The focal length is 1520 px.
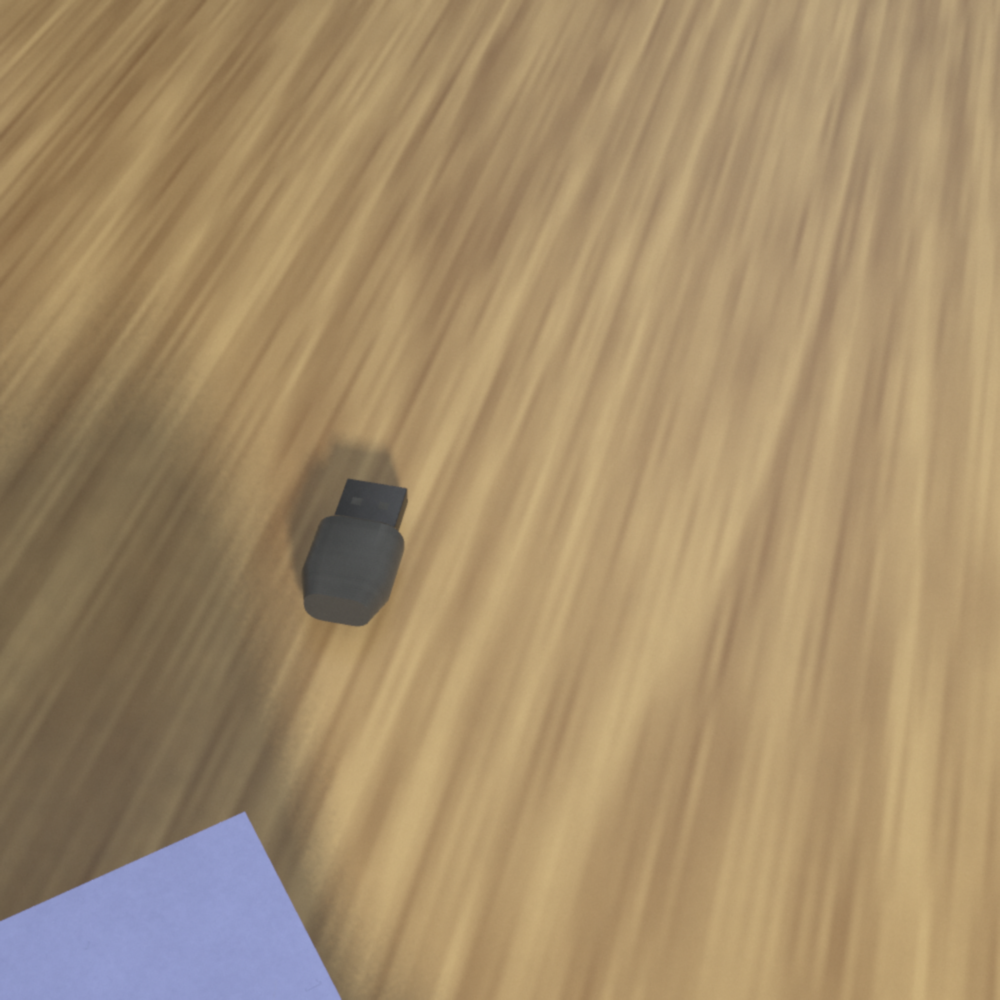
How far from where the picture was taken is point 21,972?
167 mm

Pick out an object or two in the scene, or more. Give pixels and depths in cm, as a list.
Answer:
- plug (355,554): 27.6 cm

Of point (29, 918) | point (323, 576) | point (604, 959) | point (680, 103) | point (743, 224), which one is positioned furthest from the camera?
point (680, 103)

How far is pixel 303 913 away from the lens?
0.239 meters

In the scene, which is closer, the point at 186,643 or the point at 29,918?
the point at 29,918

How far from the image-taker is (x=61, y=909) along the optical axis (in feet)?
0.563

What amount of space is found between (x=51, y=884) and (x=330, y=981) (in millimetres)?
91

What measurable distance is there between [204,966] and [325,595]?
0.109m

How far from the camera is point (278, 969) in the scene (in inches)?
6.60

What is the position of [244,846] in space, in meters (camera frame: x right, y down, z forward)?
(-0.030, 0.041, 0.178)

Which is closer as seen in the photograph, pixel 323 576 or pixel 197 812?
pixel 197 812

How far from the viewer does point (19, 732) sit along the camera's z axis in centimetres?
26.0

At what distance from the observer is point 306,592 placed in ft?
0.895

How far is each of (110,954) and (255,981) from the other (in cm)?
1.7

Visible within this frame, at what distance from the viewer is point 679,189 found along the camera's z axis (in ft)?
1.222

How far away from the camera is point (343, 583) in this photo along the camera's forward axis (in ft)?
0.893

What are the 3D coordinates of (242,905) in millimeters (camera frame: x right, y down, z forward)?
(-29, 46, 173)
